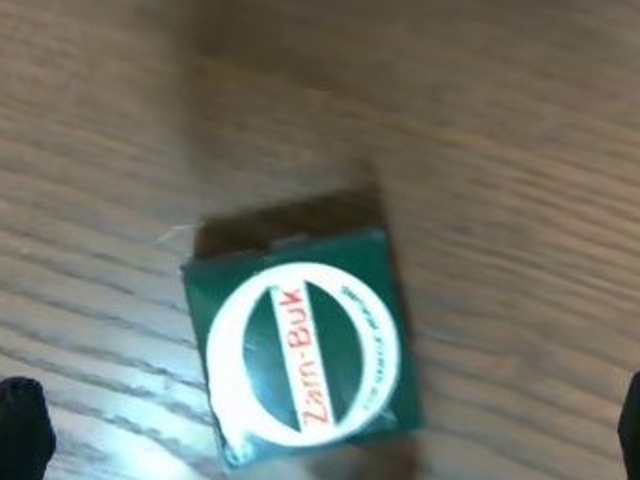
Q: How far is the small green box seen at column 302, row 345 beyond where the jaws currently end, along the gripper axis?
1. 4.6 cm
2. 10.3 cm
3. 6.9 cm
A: 3
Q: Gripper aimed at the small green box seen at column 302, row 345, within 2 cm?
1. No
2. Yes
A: 1
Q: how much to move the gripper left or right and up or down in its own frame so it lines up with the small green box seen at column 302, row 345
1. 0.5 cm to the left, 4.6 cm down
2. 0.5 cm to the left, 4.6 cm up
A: 1
